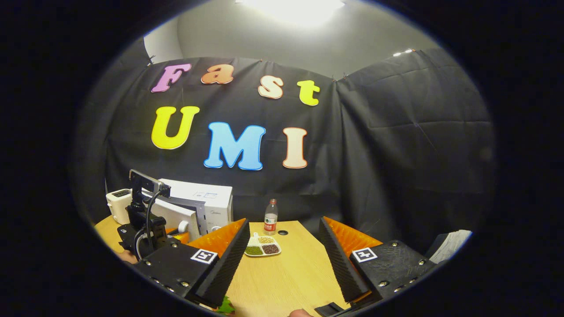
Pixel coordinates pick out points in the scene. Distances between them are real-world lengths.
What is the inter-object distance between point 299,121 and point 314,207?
677 mm

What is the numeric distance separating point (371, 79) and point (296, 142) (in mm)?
817

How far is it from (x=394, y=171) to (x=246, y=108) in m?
0.995

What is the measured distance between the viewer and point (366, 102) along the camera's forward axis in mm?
818

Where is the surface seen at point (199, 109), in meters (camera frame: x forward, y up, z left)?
(0.708, 0.370, 0.532)

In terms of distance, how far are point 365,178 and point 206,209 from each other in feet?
2.902

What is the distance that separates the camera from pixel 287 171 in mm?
872

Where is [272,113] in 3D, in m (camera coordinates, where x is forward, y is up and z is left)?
(0.878, 0.358, 0.078)

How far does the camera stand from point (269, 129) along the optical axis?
86.2 centimetres

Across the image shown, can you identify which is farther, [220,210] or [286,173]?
[286,173]

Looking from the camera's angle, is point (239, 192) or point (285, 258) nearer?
point (285, 258)

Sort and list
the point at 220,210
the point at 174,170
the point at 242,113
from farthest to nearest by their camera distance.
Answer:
the point at 242,113
the point at 174,170
the point at 220,210

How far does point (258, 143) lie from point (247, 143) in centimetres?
6.7

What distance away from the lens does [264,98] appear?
34.13 inches

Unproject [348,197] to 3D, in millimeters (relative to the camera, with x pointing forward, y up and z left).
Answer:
(858, -272, -430)

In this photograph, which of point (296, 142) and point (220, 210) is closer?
point (220, 210)

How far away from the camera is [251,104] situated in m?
0.832

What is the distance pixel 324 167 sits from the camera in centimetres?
94.2

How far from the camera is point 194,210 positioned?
1.232 feet

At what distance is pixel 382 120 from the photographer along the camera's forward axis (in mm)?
701

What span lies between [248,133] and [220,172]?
1.022ft

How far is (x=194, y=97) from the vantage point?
0.695 m

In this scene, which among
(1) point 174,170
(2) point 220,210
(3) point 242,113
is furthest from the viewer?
(3) point 242,113
